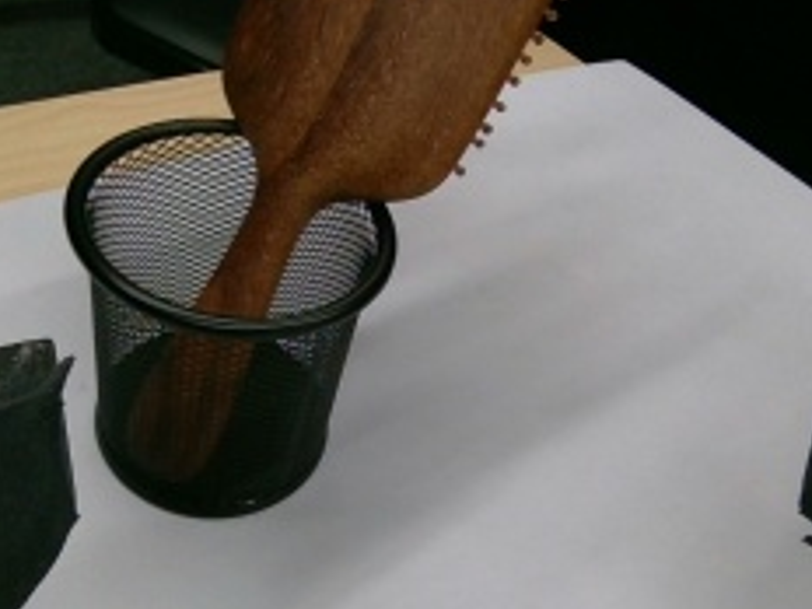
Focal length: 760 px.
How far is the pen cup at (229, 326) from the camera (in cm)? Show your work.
Real span ≈ 7.4 cm
Edge pixels: (92, 275), (341, 368)
Span in the image = sqrt((341 - 92)^2 + (368 - 275)^2) = 266 px
Depth = focal length * real span / span in the image = 760 * 7.4 / 266 = 21.1 cm
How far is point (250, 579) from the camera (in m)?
0.245
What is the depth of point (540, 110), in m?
0.494
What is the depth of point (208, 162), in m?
0.239
